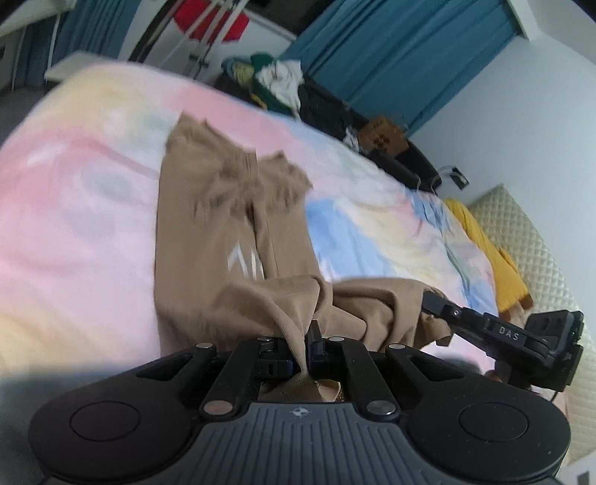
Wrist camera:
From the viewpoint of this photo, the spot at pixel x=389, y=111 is 192.1 cm away.
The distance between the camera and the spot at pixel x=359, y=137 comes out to 193.4 cm.
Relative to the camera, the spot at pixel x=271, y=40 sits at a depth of 139.5 cm.
